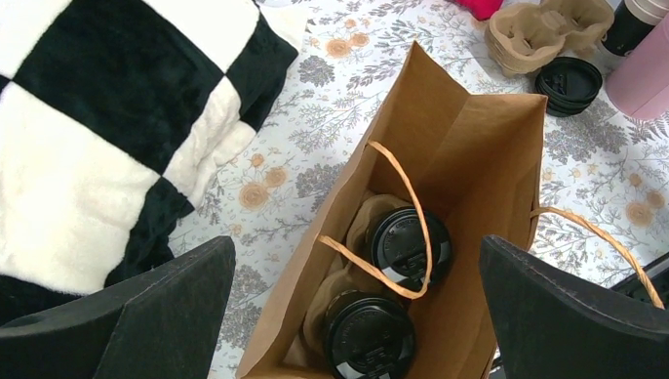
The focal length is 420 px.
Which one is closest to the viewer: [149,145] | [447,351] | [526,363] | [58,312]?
[58,312]

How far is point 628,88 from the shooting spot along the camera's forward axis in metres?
0.62

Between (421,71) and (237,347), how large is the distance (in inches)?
15.58

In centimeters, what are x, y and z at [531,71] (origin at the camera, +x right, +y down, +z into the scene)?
(33.3, -19.8, 67.8)

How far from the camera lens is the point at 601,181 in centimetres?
60.3

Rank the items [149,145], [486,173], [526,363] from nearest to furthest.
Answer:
[526,363] → [486,173] → [149,145]

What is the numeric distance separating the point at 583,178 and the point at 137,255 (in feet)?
2.01

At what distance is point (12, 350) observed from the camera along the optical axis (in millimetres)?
58

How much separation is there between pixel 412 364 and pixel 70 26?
463 mm

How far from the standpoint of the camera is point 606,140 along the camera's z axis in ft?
2.06

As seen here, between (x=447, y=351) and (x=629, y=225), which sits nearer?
(x=447, y=351)

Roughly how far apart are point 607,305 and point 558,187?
59.1 cm

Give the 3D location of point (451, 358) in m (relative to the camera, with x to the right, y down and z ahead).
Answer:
(0.084, 0.122, 0.296)

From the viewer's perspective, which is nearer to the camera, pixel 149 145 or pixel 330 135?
pixel 149 145

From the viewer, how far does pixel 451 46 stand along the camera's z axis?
2.292 feet

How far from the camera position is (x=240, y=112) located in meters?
0.59

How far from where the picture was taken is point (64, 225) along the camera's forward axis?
408 mm

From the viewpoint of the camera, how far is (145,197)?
0.47m

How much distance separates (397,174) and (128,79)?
31.2cm

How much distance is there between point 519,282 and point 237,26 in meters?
0.52

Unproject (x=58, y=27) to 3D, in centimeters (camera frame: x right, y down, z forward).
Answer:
(-26.5, -15.6, 41.9)

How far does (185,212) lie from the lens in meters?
0.57
